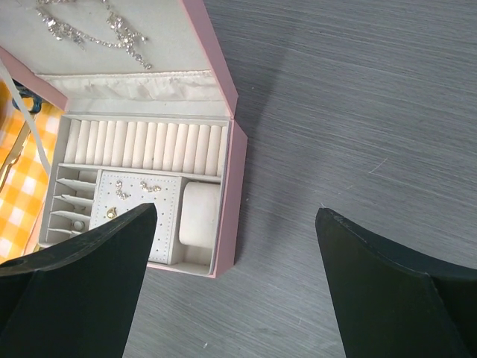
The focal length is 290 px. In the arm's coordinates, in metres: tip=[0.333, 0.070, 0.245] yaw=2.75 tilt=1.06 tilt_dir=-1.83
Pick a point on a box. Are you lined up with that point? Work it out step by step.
Box: pixel (100, 85)
Going straight down, the gripper lands at: (277, 223)
Error right in the image ~ -0.179 m
Error up in the image ~ 0.146 m
Image right, in the arm's axes = (cos(yaw), sin(yaw)) = (cos(2.75), sin(2.75)) = (-0.924, 0.382)
Image up, in the arm's axes = (-sin(yaw), cos(yaw)) = (-0.382, -0.924)
Move = error right * image right + error up * image up = -0.179 * (-0.924, 0.382) + 0.146 * (-0.382, -0.924) = (0.110, -0.203) m
Goal = tip + move = (0.333, 0.070) + (0.110, -0.203) = (0.443, -0.133) m
Distance to move = sqrt(0.110**2 + (-0.203)**2) = 0.231 m
Lined up (within 0.02 m)? 0.231 >= 0.02, so no
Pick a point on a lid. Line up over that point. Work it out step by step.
Lid: pixel (188, 81)
Going straight down, the gripper lands at: (277, 223)
Error right in the image ~ -0.075 m
Error up in the image ~ 0.138 m
Image right, in the arm's axes = (cos(yaw), sin(yaw)) = (cos(2.75), sin(2.75)) = (-0.924, 0.382)
Image up, in the arm's axes = (-sin(yaw), cos(yaw)) = (-0.382, -0.924)
Move = error right * image right + error up * image up = -0.075 * (-0.924, 0.382) + 0.138 * (-0.382, -0.924) = (0.017, -0.156) m
Goal = tip + move = (0.333, 0.070) + (0.017, -0.156) = (0.350, -0.086) m
Distance to move = sqrt(0.017**2 + (-0.156)**2) = 0.157 m
Lined up to begin with (within 0.02 m)? 0.157 >= 0.02, so no
